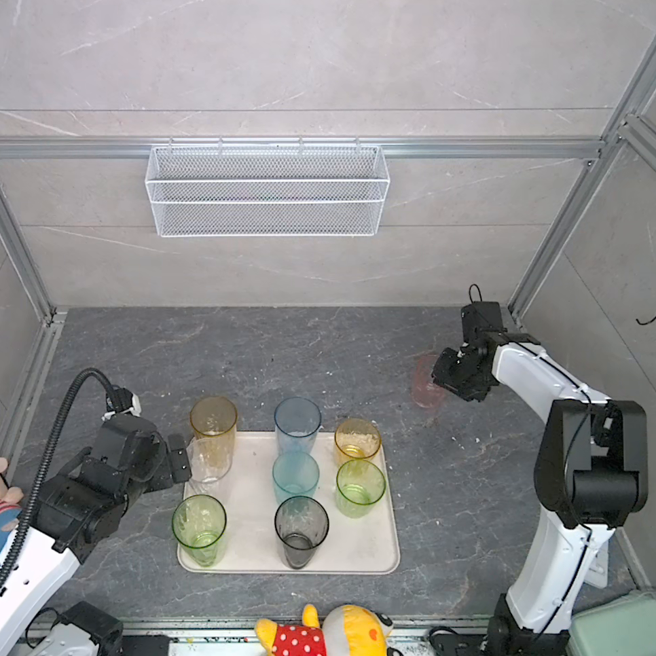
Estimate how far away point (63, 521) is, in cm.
49.7
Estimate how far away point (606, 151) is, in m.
0.935
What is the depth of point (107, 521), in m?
0.524
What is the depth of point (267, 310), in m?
1.238
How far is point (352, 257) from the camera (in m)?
1.157
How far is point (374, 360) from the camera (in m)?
1.130
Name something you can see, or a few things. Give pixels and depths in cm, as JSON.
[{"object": "teal plastic cup", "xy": [294, 472], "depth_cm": 91.7}, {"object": "tall green plastic cup", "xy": [199, 530], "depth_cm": 85.1}, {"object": "short amber plastic cup", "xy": [356, 440], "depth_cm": 97.1}, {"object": "tall amber plastic cup", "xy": [213, 435], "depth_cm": 85.2}, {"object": "dark grey plastic cup", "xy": [302, 524], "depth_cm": 71.9}, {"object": "blue plastic cup", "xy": [298, 418], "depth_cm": 90.5}]
